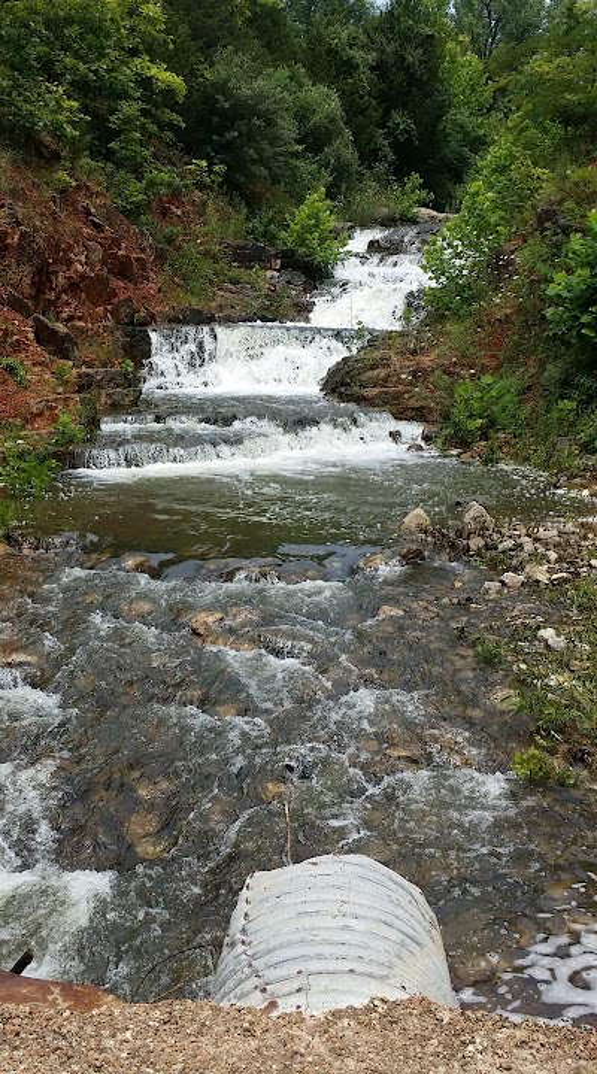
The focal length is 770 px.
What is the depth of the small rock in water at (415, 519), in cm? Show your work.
Opposite edges: (400, 526), (431, 526)
Actual size: about 30.2 cm
Apparent size = 431 - 400 = 31 px
Distance from the camera = focal length * actual size / apparent size = 770 * 30.2 / 31 = 750.1 cm
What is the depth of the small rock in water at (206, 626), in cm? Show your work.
Opposite edges: (194, 635), (218, 611)
Actual size: about 24.1 cm
Apparent size = sqrt((218 - 194)^2 + (635 - 611)^2) = 34 px
Distance from the camera = focal length * actual size / apparent size = 770 * 24.1 / 34 = 545.8 cm
